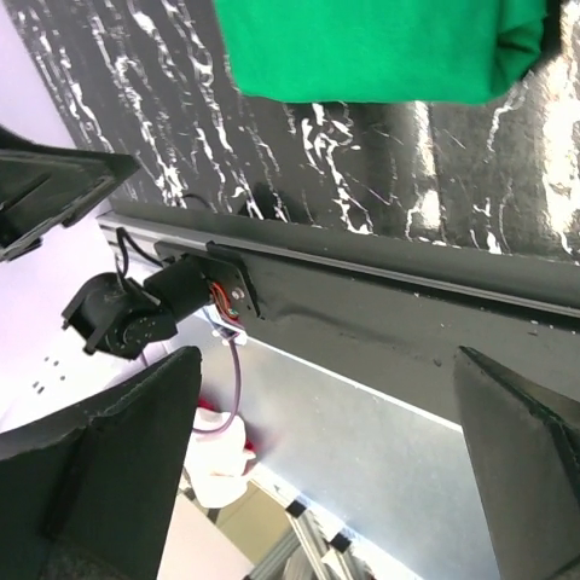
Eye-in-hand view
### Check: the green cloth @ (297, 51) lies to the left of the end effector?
Yes.

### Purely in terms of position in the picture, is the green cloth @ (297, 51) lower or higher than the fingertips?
In the picture, the green cloth @ (297, 51) appears higher than the fingertips.

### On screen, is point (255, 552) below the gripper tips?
Yes.

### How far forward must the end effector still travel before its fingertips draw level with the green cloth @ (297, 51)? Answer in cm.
18.8 centimeters in the pointing direction.

